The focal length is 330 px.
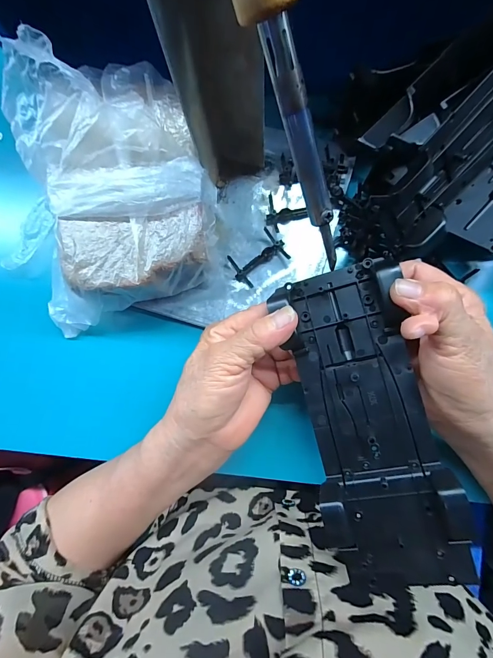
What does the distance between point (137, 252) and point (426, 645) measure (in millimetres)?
292

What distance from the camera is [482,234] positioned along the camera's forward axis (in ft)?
0.825

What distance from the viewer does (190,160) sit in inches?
9.69

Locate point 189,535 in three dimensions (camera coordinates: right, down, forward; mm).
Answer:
(-47, 169, 269)

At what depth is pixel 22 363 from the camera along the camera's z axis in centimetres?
63.0

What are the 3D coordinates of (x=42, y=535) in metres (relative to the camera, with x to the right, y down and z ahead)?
(-0.150, 0.152, 0.241)

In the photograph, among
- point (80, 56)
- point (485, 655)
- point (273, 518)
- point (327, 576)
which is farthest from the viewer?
point (80, 56)

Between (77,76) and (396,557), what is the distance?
1.194 ft

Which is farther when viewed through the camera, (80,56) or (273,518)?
(80,56)

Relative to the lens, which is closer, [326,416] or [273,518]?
[326,416]

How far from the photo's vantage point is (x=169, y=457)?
219 millimetres

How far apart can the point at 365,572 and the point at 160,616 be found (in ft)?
0.425

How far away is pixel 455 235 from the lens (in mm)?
262

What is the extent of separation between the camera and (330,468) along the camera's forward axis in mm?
214

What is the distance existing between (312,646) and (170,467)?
126 mm

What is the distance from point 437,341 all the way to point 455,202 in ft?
0.508

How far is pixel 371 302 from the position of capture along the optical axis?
0.208m

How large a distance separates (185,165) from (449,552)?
0.305m

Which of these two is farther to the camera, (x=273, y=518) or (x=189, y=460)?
(x=273, y=518)

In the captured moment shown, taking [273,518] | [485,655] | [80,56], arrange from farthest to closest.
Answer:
[80,56]
[273,518]
[485,655]

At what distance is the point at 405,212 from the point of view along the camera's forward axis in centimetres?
25.1

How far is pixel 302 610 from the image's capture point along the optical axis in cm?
20.7

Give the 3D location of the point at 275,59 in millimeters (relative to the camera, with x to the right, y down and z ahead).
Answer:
(11, -100, 122)
